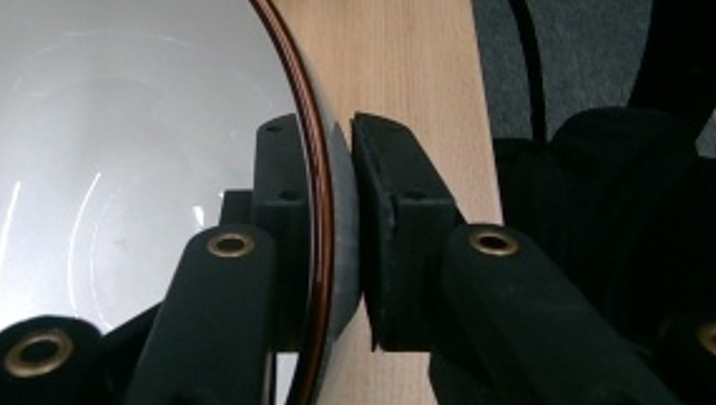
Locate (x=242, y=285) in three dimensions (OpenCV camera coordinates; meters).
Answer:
(-0.015, 0.010, 0.068)

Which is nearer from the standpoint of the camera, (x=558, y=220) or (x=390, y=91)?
(x=390, y=91)

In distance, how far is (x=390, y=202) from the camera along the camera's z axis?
87 millimetres

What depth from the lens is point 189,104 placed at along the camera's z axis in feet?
0.52

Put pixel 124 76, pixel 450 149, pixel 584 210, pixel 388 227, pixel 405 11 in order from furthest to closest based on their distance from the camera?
pixel 584 210, pixel 405 11, pixel 450 149, pixel 124 76, pixel 388 227

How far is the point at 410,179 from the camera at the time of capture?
0.296 ft

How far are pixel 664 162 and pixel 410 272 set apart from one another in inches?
11.21

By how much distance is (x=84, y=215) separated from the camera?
172 millimetres

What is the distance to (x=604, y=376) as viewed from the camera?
0.189 feet

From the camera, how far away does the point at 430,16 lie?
0.851ft

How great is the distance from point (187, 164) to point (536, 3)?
1.00m

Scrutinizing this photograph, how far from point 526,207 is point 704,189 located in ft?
0.27

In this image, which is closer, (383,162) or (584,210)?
(383,162)

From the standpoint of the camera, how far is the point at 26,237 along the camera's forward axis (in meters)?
0.17

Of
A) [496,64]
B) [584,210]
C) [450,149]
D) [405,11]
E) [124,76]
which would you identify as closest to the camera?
[124,76]

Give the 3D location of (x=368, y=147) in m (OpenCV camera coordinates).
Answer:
(0.002, -0.010, 0.103)

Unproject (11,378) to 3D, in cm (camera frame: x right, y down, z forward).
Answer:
(-3.6, 1.9, 5.4)

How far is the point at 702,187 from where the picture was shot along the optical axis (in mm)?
282

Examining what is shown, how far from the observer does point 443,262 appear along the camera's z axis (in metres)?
0.08

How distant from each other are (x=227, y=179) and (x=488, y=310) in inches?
4.32

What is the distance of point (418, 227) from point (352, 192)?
0.02 meters

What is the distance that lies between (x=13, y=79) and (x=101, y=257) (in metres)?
0.06
